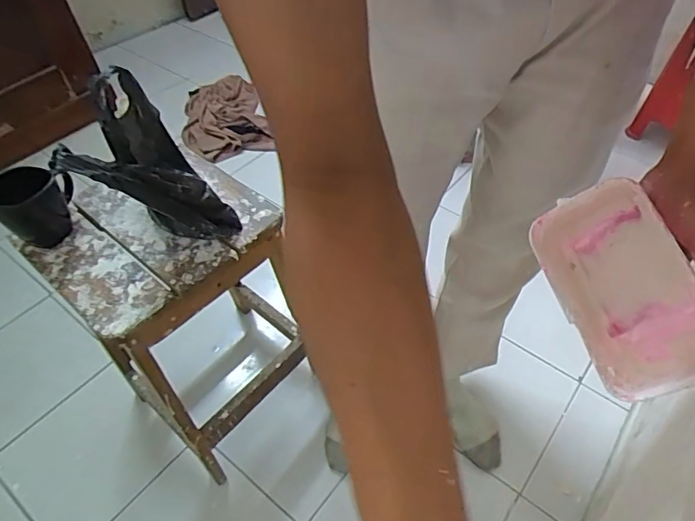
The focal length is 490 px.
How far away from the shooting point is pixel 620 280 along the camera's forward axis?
0.47m

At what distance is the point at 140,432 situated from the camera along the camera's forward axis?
42.36 inches

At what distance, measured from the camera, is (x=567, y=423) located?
3.387 ft

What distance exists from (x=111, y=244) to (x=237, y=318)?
0.58m

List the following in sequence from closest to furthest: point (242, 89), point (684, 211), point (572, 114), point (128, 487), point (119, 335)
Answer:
point (684, 211), point (572, 114), point (119, 335), point (128, 487), point (242, 89)

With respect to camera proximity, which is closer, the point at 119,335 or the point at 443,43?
the point at 443,43

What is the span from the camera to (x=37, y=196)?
679mm

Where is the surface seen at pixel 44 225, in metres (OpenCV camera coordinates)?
(-0.421, -0.049, 0.727)

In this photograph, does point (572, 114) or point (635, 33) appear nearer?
point (635, 33)

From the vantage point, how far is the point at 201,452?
0.90m

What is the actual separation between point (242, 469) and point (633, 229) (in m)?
0.85

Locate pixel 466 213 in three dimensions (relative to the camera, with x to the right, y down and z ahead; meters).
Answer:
(0.183, -0.072, 0.736)

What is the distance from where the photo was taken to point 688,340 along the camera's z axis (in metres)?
0.43

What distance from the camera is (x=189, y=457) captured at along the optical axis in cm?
105.5

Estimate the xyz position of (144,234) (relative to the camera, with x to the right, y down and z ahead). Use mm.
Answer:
(-297, -38, 753)

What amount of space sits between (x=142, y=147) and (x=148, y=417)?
2.166 ft

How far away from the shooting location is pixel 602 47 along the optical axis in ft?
1.58

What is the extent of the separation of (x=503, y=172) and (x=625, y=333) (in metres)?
0.27

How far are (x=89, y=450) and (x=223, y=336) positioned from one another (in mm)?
364

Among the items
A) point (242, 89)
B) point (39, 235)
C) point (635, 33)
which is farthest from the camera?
point (242, 89)

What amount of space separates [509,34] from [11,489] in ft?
3.95

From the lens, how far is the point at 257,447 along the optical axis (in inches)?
40.39

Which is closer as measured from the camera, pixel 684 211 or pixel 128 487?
pixel 684 211
